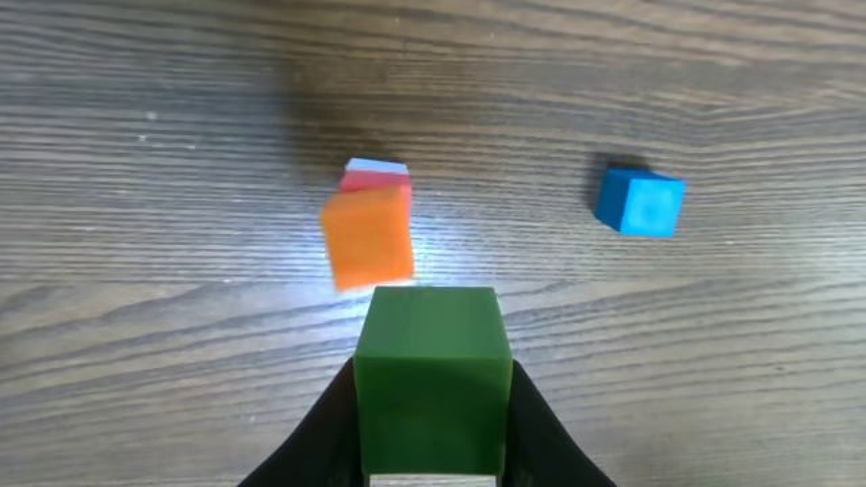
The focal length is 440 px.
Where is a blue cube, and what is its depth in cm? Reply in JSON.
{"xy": [642, 195], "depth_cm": 19.5}
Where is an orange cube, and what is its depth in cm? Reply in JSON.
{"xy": [366, 215], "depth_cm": 13.7}
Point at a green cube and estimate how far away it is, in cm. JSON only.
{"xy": [435, 352], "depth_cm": 7.5}
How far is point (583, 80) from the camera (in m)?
0.203
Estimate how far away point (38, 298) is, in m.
0.213
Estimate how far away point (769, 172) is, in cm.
22.6
